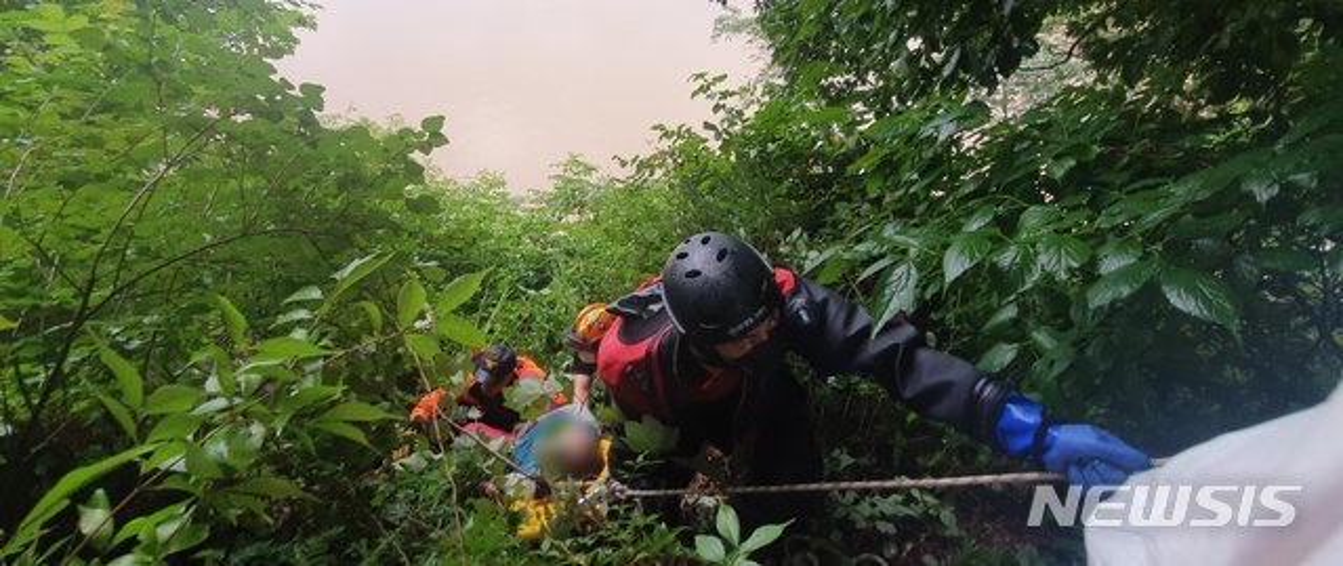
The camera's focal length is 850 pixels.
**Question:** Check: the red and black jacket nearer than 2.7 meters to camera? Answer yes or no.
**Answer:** Yes.

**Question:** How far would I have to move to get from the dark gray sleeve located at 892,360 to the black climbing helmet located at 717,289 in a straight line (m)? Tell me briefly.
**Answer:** Close to 0.40 meters.

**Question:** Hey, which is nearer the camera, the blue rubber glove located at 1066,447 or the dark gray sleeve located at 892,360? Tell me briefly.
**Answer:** Closer: the blue rubber glove

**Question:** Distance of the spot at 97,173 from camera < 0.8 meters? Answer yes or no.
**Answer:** No.

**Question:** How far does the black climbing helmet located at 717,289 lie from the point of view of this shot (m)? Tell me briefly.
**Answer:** About 1.79 meters.

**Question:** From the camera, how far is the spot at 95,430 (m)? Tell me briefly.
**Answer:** Maybe 1.61 meters.

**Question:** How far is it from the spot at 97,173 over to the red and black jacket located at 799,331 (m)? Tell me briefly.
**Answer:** ~1.41 meters

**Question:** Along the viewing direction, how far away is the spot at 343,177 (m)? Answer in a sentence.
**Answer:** Its depth is about 1.69 meters.

